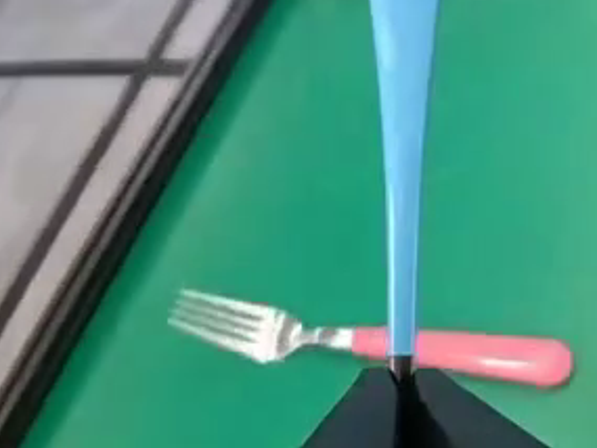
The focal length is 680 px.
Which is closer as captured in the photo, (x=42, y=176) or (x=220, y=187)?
(x=220, y=187)

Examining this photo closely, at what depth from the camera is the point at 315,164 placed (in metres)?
0.398

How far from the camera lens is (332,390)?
0.313 meters

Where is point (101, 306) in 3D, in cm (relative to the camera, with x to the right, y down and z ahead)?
(-11.8, 5.1, 41.5)

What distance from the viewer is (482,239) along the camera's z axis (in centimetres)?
32.0

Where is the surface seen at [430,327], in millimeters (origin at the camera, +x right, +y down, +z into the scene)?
(61, 48, 307)

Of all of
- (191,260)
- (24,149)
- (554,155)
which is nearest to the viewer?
(554,155)

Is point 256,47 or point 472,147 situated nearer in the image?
point 472,147

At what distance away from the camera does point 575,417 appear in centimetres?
25.6

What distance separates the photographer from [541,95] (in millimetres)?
351

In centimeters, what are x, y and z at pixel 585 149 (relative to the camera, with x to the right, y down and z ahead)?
(13.8, -3.6, 32.1)

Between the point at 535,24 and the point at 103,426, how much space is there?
0.324 metres

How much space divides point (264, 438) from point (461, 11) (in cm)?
27.4

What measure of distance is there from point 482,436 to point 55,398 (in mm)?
360

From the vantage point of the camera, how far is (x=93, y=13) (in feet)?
8.127

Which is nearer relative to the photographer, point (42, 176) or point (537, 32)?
point (537, 32)

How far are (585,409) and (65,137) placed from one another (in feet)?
6.798

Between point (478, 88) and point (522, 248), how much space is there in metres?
0.107

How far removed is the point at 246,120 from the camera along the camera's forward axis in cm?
44.8

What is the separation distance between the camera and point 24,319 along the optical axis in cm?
176.7

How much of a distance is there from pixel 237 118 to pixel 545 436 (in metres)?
0.283

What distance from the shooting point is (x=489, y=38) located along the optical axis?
0.390 metres

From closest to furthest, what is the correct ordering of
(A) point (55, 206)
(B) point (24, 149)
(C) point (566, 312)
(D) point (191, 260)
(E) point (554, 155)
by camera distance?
(C) point (566, 312) → (E) point (554, 155) → (D) point (191, 260) → (A) point (55, 206) → (B) point (24, 149)
